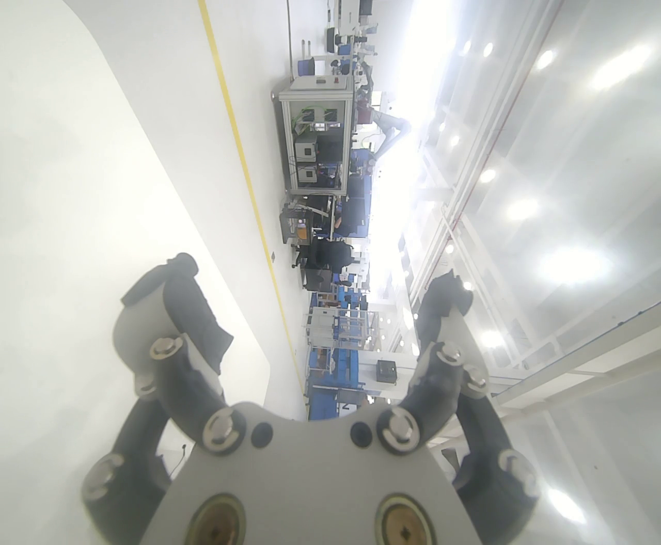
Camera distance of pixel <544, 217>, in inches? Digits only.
143.6
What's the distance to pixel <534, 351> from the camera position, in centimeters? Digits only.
381.0
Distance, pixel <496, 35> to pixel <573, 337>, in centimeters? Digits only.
570.8
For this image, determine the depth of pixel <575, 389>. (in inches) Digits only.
129.4
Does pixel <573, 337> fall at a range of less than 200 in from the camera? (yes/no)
Yes
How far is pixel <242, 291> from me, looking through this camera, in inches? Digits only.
84.1
